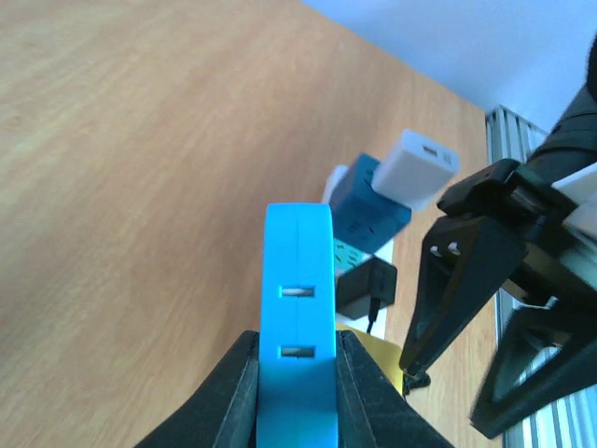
Quick one: the point at (x=409, y=90) or the point at (x=140, y=200), which is farther out from the camera? -> the point at (x=409, y=90)
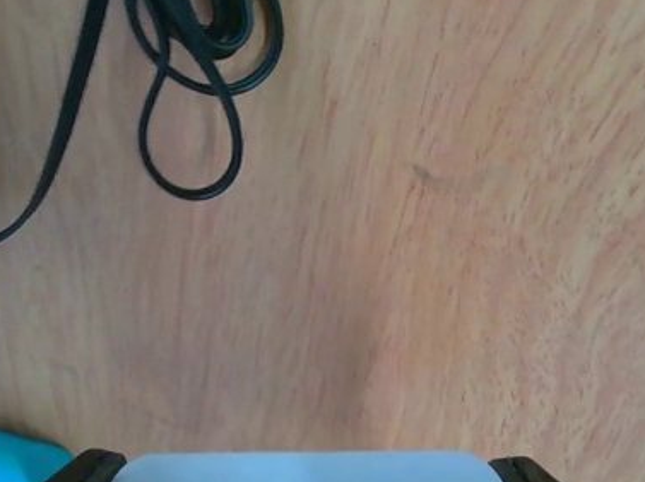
Quick one: the point at (x=538, y=236) or the point at (x=295, y=322), which is farther out from the camera? -> the point at (x=295, y=322)
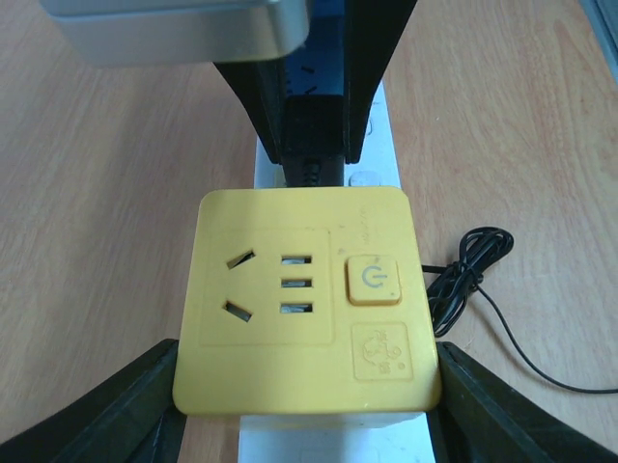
Quick one: the point at (x=71, y=412) or the point at (x=491, y=182), which is farther out from the camera? -> the point at (x=491, y=182)
